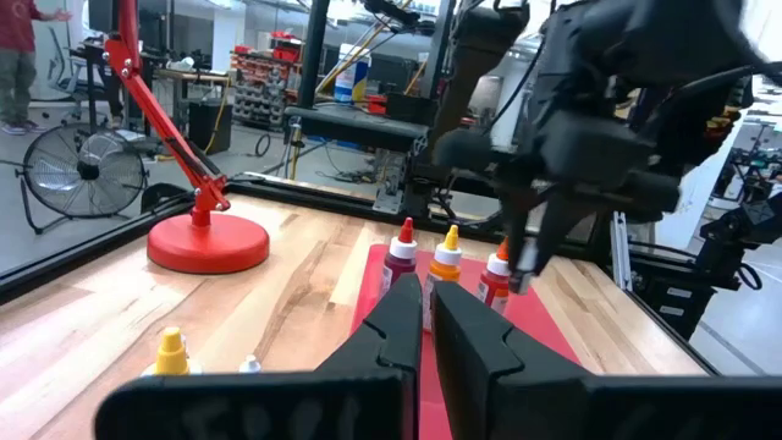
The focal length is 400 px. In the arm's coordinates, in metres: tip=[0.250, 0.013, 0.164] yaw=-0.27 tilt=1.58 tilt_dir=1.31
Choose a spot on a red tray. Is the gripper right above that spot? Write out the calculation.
Red tray: pixel (528, 315)
Going straight down, the gripper lands: below the picture
Gap right in the picture ≈ 0.180 m
Gap up in the picture ≈ 0.308 m
Picture right, in the arm's axes = (cos(yaw), sin(yaw)) = (cos(-0.27), sin(-0.27)) = (0.964, -0.267)
Picture up, in the arm's axes = (-sin(yaw), cos(yaw)) = (0.267, 0.964)
Move = gap right * picture right + gap up * picture up = 0.180 * (0.964, -0.267) + 0.308 * (0.267, 0.964) = (0.256, 0.249) m
New position = tip + move = (0.250, 0.013) + (0.256, 0.249) = (0.506, 0.262) m
Distance to move = sqrt(0.256^2 + 0.249^2) = 0.357 m
Lined up (within 0.02 m)? 0.357 >= 0.02, so no
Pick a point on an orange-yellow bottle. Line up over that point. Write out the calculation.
Orange-yellow bottle: pixel (444, 268)
Going straight down, the gripper lands: below the picture
Gap right in the picture ≈ 0.063 m
Gap up in the picture ≈ 0.285 m
Picture right, in the arm's axes = (cos(yaw), sin(yaw)) = (cos(-0.27), sin(-0.27)) = (0.964, -0.267)
Picture up, in the arm's axes = (-sin(yaw), cos(yaw)) = (0.267, 0.964)
Move = gap right * picture right + gap up * picture up = 0.063 * (0.964, -0.267) + 0.285 * (0.267, 0.964) = (0.137, 0.258) m
New position = tip + move = (0.250, 0.013) + (0.137, 0.258) = (0.387, 0.271) m
Distance to move = sqrt(0.137^2 + 0.258^2) = 0.292 m
Already lined up (within 0.02 m)? 0.292 >= 0.02, so no
